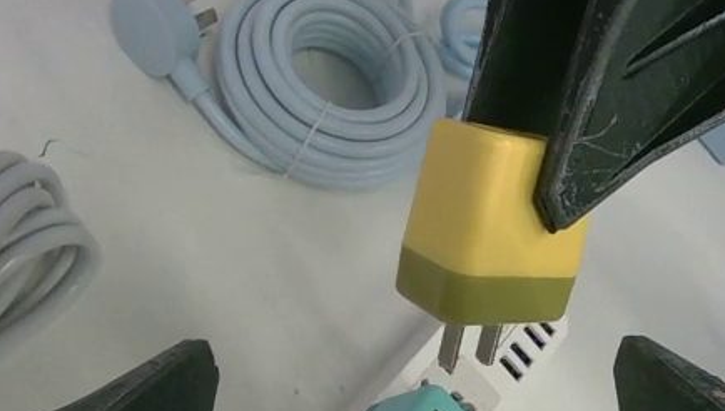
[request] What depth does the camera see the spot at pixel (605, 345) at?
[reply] about 0.381 m
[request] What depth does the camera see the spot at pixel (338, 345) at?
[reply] about 0.312 m
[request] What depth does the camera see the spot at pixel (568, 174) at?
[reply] about 0.156 m
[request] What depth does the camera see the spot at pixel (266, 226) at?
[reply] about 0.321 m
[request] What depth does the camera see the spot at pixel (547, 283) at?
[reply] about 0.167 m
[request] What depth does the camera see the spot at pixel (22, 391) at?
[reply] about 0.253 m
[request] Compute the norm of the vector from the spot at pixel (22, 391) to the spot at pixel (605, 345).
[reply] about 0.280 m
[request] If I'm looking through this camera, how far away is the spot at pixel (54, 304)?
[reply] about 0.264 m
